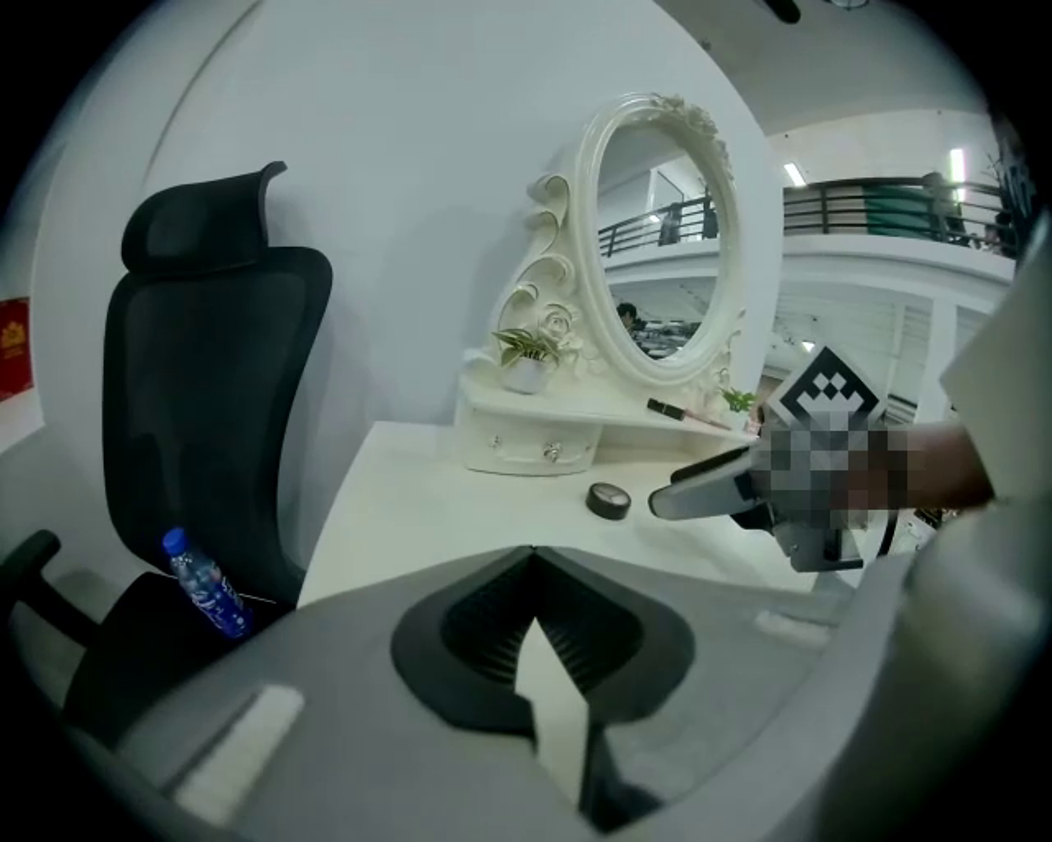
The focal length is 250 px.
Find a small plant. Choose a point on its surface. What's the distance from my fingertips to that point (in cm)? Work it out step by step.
Where the fingertips would meet: pixel (545, 537), depth ≈ 11.0 cm
Small plant: pixel (520, 342), depth ≈ 28.5 cm
Forward = object depth - fingertip depth = 28.5 - 11.0 = 17.5 cm
Right of the fingertips ≈ -1.7 cm
Down from the fingertips ≈ -14.8 cm
Straight-line distance = sqrt(forward^2 + right^2 + down^2) = sqrt(17.5^2 + (-1.7)^2 + (-14.8)^2) = 23.0 cm
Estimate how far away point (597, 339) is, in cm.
40.2
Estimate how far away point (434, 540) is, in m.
0.174
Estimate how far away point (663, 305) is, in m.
3.524
